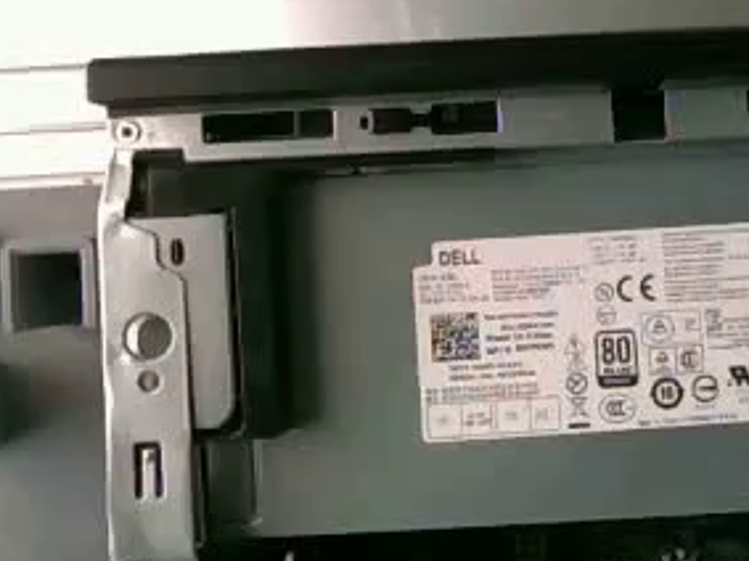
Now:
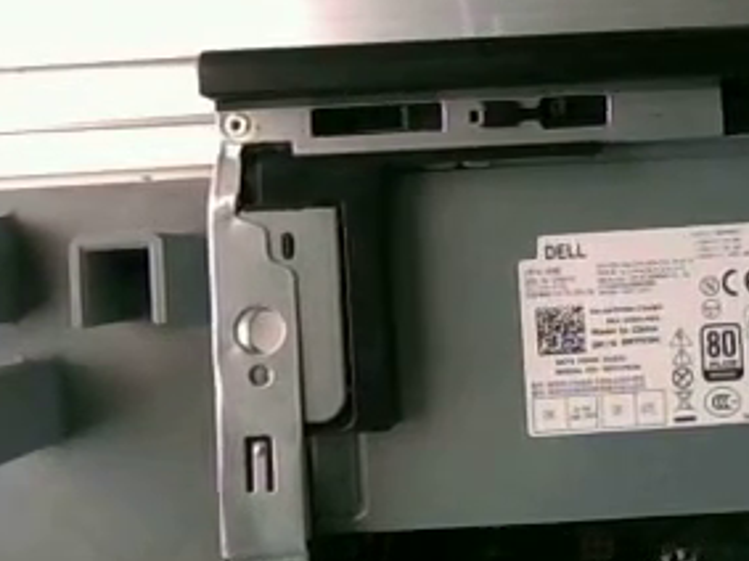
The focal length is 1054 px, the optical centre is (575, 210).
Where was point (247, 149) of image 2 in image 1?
[138, 156]
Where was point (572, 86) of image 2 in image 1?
[464, 92]
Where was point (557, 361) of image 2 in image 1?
[451, 367]
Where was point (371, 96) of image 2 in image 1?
[263, 102]
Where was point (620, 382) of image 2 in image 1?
[514, 388]
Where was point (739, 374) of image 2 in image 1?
[634, 380]
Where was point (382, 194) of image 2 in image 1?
[275, 200]
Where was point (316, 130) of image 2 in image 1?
[207, 137]
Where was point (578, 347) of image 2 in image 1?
[472, 354]
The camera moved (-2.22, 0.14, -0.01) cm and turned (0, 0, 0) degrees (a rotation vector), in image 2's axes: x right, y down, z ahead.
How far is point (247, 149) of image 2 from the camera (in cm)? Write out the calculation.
Match in image 1: (138, 156)
Lens distortion: small
Corrected for the turn = (138, 156) rotated by (0, 0, 0) degrees = (138, 156)
Disparity in x = 138 - 247 = -109 px
Pixels from centre = 138 - 575 = -437 px
Depth = (focal length * move right - pixels from centre * move ahead) / disparity = (1054 * (-2.22) - (-437) * (-0.01)) / (-109) = (-2339.88 - 4.37) / (-109) = -2344.25 / (-109) = 21.5 cm
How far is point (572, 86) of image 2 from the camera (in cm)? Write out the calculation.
Match in image 1: (464, 92)
Lens distortion: small
Corrected for the turn = (464, 92) rotated by (0, 0, 0) degrees = (464, 92)
Disparity in x = 464 - 572 = -108 px
Pixels from centre = 464 - 575 = -111 px
Depth = (focal length * move right - pixels from centre * move ahead) / disparity = (1054 * (-2.22) - (-111) * (-0.01)) / (-108) = (-2339.88 - 1.11) / (-108) = -2340.99 / (-108) = 21.7 cm
